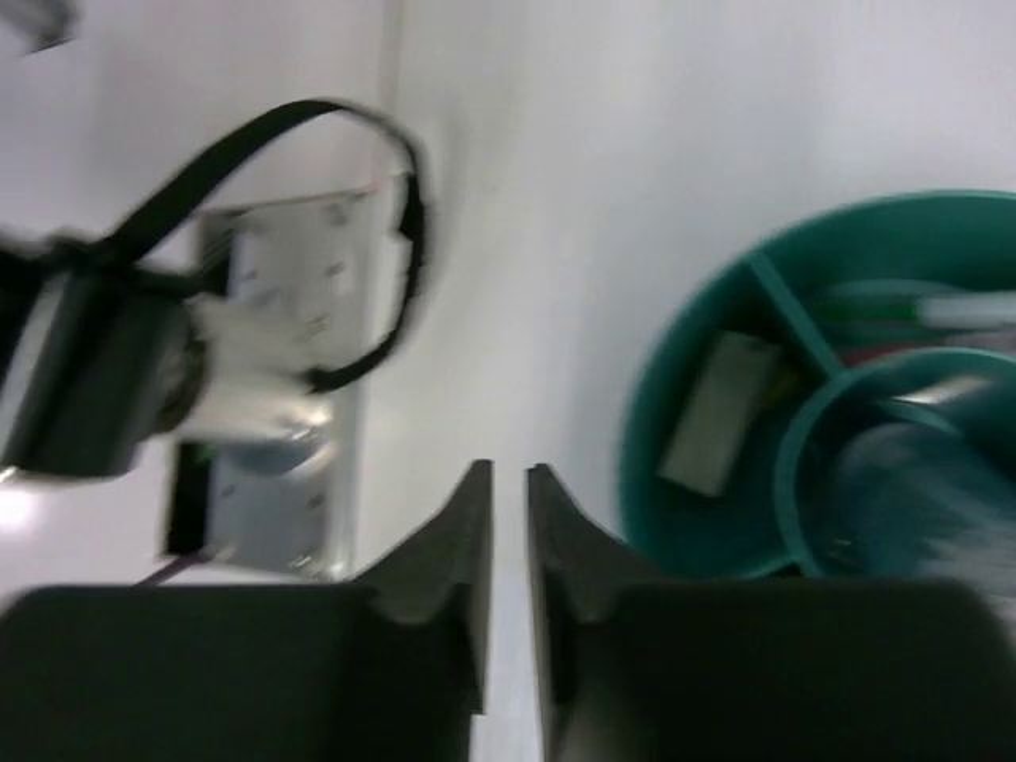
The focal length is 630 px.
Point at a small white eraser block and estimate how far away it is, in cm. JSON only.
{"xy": [721, 408], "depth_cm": 20.7}
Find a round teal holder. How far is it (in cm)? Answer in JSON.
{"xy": [943, 238], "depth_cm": 16.4}
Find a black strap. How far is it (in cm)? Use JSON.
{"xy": [170, 205], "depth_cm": 20.6}
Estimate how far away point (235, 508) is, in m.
0.327
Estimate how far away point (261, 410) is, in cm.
28.0
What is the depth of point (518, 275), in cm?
29.4
